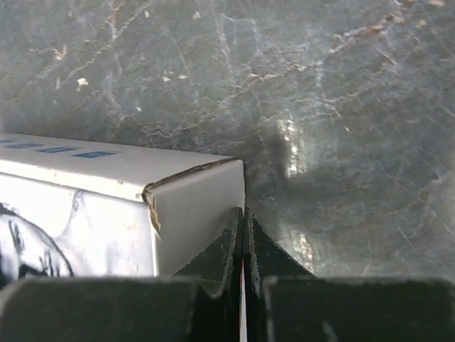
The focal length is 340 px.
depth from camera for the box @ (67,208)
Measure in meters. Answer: 0.129 m or so.
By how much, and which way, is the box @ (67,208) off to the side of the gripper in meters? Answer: It's 0.068 m to the left.
